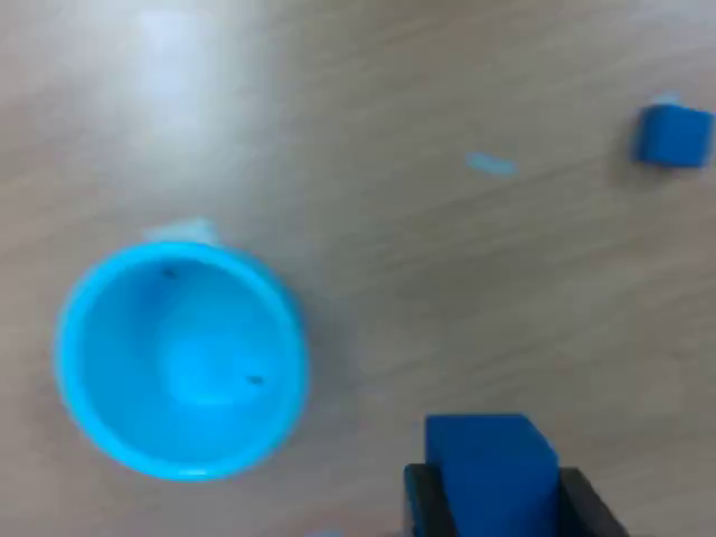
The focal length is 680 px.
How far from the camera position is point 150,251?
274mm

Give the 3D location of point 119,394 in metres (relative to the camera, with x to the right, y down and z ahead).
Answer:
(-0.105, 0.055, 0.303)

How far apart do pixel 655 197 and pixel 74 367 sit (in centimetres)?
28.1

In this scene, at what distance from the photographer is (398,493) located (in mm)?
366

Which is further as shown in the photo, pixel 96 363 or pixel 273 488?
pixel 273 488

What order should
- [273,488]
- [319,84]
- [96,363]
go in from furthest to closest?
[273,488] > [319,84] > [96,363]

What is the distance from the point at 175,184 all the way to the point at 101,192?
0.121ft

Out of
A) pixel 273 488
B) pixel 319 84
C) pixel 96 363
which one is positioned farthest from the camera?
pixel 273 488

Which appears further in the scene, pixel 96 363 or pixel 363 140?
pixel 363 140

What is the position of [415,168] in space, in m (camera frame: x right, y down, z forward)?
(0.029, -0.051, 0.342)

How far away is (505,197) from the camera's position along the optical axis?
1.129 feet

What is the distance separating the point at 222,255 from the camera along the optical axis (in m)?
0.272

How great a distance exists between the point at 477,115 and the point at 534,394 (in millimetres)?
146

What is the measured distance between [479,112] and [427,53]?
0.038 m

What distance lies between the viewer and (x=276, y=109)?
337mm

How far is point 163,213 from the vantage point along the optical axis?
344 mm

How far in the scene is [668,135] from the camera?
1.056 feet

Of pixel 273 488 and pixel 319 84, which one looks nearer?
pixel 319 84

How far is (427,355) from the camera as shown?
35.5 cm

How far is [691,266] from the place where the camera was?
350 mm

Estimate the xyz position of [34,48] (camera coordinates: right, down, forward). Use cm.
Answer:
(-15.5, -10.7, 33.2)

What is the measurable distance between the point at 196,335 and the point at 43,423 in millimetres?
95

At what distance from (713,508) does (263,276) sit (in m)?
0.276
